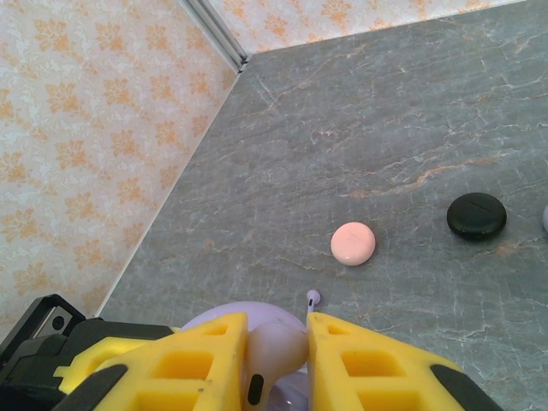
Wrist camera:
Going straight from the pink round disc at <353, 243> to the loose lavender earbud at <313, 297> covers 73 mm.
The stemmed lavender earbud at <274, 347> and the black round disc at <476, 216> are 294 mm apart.
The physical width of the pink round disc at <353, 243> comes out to 49 mm.
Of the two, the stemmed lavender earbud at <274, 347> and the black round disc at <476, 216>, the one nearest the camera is the stemmed lavender earbud.
